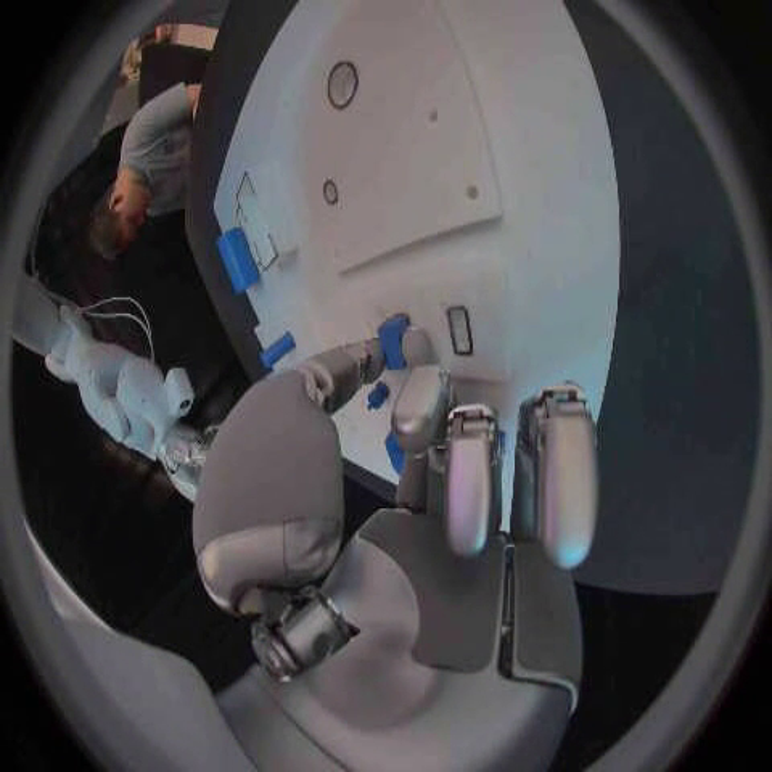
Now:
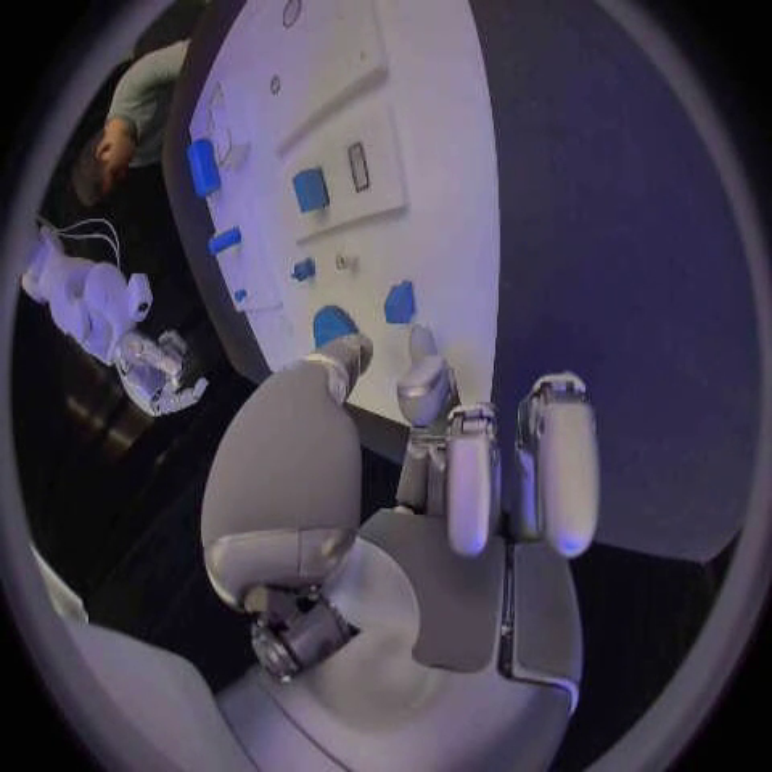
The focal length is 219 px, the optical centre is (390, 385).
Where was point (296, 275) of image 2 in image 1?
[371, 404]
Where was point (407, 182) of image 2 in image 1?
[514, 354]
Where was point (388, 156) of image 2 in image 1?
[498, 329]
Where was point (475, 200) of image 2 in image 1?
[581, 382]
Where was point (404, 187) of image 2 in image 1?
[511, 360]
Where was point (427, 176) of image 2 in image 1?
[537, 353]
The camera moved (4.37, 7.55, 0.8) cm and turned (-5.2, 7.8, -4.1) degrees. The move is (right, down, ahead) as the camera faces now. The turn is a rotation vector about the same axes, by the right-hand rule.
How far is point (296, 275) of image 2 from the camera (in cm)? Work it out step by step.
Same point in image 1: (371, 404)
Lens distortion: too large to triangulate
Depth by eye ≈ 17.5 cm
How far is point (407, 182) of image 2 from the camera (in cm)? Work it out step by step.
Same point in image 1: (514, 354)
Lens distortion: too large to triangulate
Depth by eye ≈ 10.6 cm
